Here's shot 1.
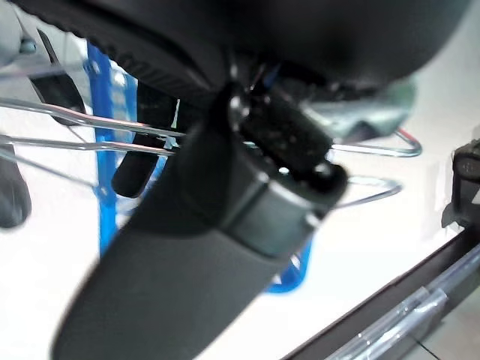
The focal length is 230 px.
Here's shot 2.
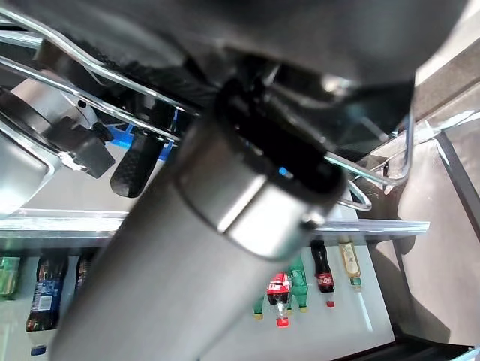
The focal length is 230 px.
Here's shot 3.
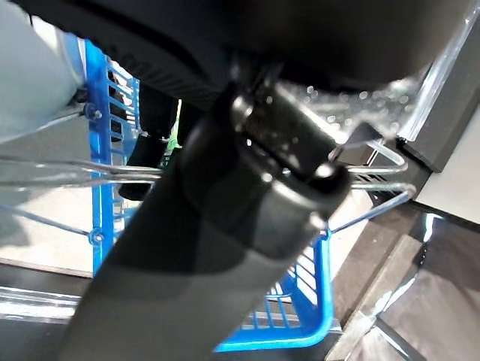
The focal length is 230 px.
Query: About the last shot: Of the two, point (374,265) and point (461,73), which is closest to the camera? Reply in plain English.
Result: Out of point (374,265) and point (461,73), closest to the camera is point (461,73).
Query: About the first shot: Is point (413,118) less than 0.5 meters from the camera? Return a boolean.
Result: False
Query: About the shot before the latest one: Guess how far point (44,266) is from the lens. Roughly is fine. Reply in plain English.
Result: The camera is separated from point (44,266) by 0.56 meters.
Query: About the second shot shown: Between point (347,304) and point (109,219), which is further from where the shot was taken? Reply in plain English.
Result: Comparing point (109,219) with point (347,304), the object at greater depth is point (347,304).
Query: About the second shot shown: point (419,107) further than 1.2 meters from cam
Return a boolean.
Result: False
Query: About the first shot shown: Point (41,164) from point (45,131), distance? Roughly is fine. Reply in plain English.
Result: The Euclidean distance from point (41,164) to point (45,131) measures 0.07 meters.
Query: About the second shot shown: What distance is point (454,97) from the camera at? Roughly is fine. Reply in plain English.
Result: The camera sees point (454,97) at a depth of 0.80 meters.
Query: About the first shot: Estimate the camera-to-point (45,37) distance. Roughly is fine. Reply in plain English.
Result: Point (45,37) sits 0.41 meters from the camera.
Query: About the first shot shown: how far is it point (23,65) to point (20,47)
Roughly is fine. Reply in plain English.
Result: Point (23,65) and point (20,47) sit about 0.03 meters from each other.
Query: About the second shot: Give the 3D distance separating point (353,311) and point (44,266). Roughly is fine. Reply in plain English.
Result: Point (353,311) and point (44,266) are 1.02 meters apart.
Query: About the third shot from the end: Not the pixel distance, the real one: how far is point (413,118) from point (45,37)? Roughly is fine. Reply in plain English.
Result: The estimated distance from point (45,37) to point (413,118) is 1.13 meters.
